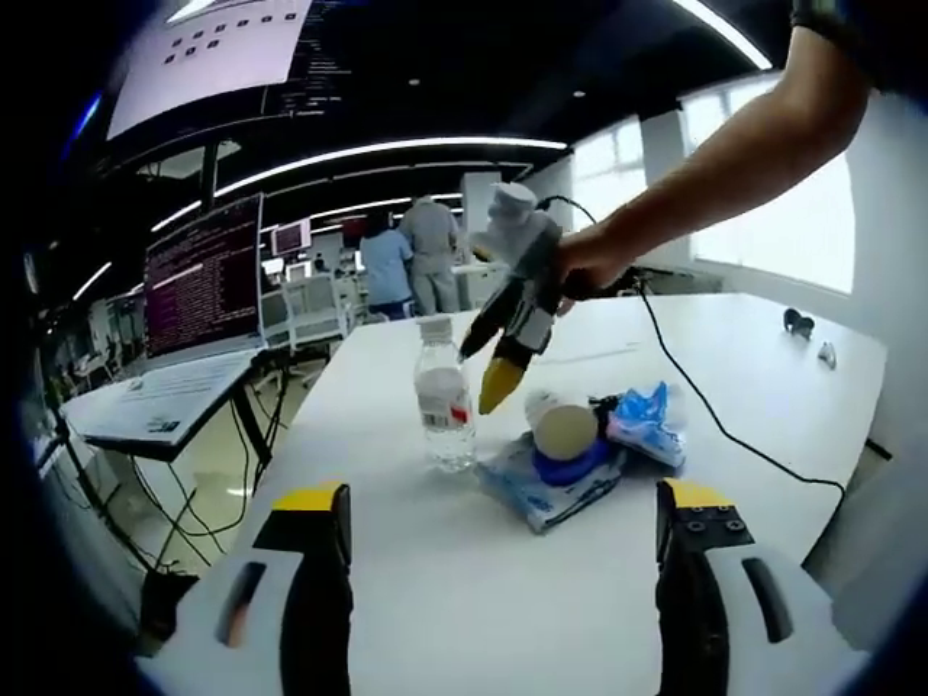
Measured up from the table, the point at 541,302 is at 19.1 cm.
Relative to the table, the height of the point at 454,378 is 11.7 cm.
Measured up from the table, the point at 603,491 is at 0.0 cm.
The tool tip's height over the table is 15.1 cm.
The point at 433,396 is 10.1 cm above the table.
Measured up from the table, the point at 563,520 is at 0.0 cm.
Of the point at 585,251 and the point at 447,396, the point at 585,251 is higher.
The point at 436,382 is 11.6 cm above the table.
